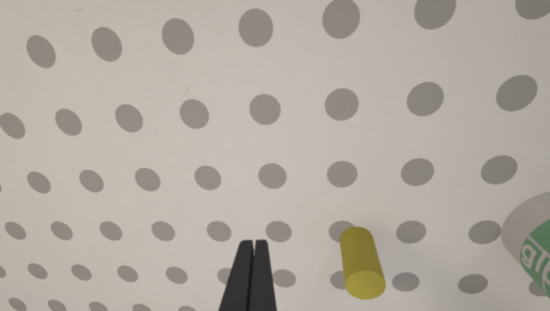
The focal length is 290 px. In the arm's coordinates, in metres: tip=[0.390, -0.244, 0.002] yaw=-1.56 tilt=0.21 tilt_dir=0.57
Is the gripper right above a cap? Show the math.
Cap: at (361, 264)
Where the gripper would land: (277, 164)
Offset right in the picture: about 0.041 m
Offset up in the picture: about -0.036 m
Picture right, in the arm's axes = (cos(yaw), sin(yaw)) = (cos(-1.56), sin(-1.56)) = (0.011, -1.000)
Picture up, in the arm's axes = (-sin(yaw), cos(yaw)) = (1.000, 0.011)
Move = offset right * picture right + offset up * picture up = 0.041 * (0.011, -1.000) + (-0.036) * (1.000, 0.011) = (-0.036, -0.041) m
Goal = tip + move = (0.390, -0.244) + (-0.036, -0.041) = (0.354, -0.285) m
Distance to move = sqrt((-0.036)^2 + (-0.041)^2) = 0.055 m
Lined up (within 0.02 m)? 0.055 >= 0.02, so no
